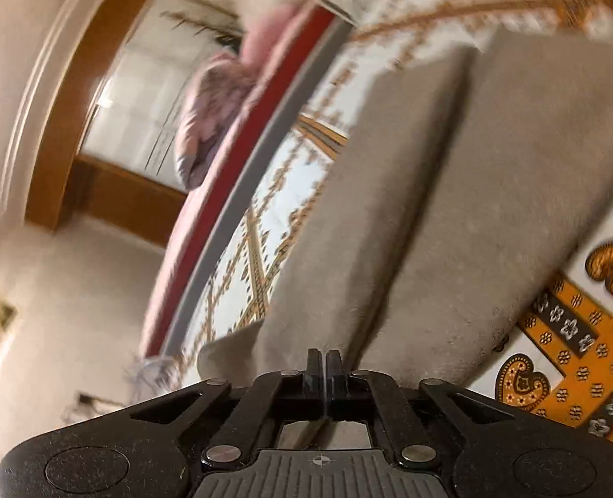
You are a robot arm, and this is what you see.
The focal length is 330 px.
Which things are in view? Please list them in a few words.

Greyish-brown cloth, patterned sheet, pink fabric, brown frame, black gripper

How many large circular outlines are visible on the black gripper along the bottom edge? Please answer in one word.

Two

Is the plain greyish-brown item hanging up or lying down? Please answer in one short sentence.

It is lying down.

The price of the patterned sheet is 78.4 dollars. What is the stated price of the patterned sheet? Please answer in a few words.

78.4 dollars

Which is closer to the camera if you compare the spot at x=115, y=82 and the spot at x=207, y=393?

the spot at x=207, y=393

